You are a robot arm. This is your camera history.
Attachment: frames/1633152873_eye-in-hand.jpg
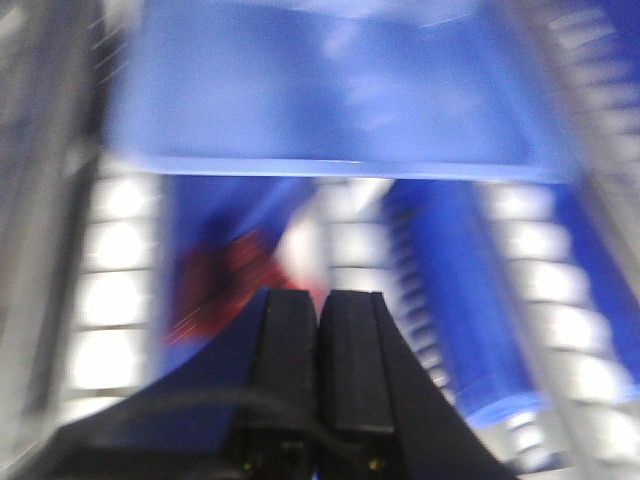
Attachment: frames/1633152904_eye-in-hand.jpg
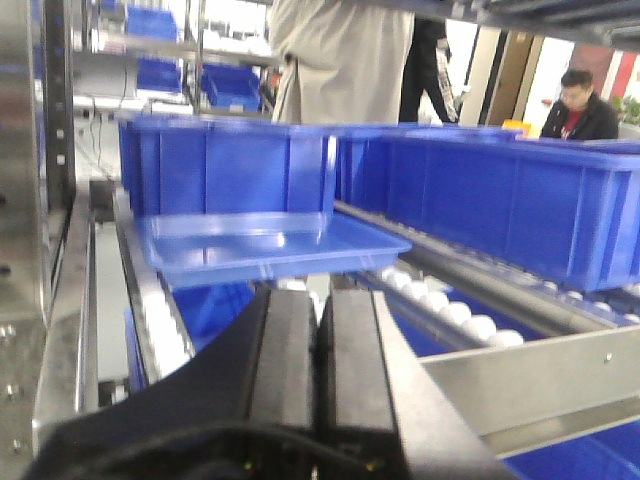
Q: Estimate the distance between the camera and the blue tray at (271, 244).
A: 70.4 cm.
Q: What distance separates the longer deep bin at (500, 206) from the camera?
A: 73.6 cm.
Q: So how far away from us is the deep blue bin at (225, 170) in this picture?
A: 76.1 cm.
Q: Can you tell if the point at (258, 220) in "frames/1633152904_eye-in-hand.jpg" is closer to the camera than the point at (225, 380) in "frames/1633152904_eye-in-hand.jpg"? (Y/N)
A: N.
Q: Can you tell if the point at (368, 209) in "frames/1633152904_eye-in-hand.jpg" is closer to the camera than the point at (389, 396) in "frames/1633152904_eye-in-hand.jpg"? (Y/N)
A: N.
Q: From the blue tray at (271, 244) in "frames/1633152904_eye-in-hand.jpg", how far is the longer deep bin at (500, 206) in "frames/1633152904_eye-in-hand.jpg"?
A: 34.3 cm.
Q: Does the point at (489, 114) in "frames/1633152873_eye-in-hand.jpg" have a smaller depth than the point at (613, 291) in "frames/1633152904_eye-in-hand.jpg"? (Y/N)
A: Y.
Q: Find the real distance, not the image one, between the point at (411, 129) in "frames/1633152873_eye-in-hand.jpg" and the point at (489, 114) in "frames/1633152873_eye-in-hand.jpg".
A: 7.4 cm.
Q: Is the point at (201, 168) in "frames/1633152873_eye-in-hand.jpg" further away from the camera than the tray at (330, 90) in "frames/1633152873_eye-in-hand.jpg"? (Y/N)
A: N.
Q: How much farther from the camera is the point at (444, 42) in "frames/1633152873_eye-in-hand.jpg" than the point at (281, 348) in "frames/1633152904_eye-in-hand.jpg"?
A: 37.9 cm.
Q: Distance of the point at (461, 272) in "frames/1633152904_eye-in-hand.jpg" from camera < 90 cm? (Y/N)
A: Y.
